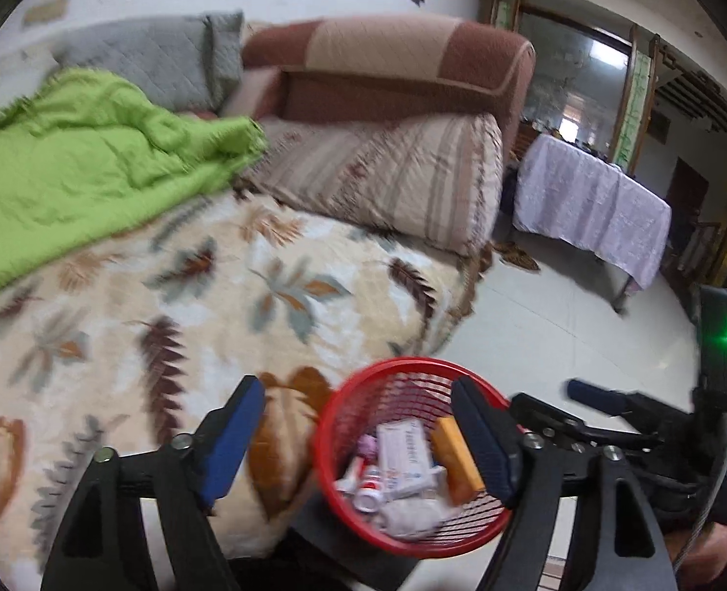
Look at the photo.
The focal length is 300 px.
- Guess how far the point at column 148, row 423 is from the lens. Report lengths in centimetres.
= 20.1
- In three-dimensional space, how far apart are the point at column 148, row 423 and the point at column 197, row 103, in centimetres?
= 96.2
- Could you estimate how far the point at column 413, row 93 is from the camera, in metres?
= 0.610
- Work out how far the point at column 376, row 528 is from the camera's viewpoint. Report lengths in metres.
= 0.231
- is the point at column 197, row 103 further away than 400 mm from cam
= Yes.
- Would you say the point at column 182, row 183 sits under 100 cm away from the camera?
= Yes.
